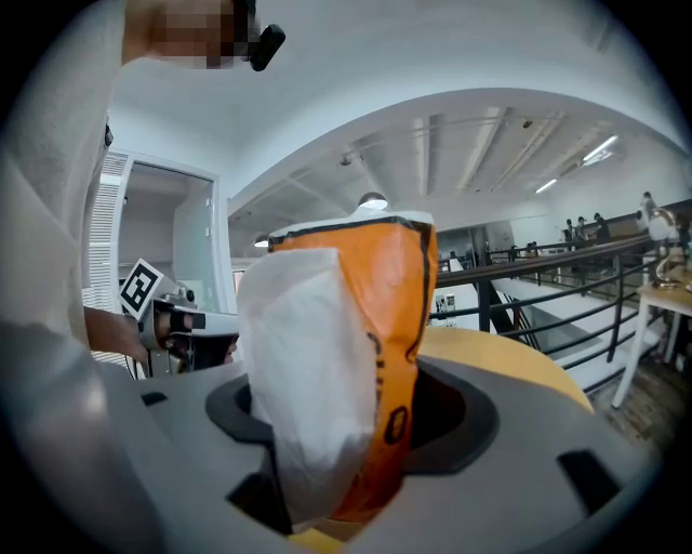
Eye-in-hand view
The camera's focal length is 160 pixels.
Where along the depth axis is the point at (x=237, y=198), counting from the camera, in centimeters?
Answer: 146.8
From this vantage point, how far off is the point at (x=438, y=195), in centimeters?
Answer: 481.8
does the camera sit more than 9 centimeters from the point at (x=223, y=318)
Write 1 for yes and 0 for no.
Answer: 1
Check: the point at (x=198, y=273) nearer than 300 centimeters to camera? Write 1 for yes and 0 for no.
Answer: 1
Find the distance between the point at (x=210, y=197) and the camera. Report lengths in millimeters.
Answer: 1307
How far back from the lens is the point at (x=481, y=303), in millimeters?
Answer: 722
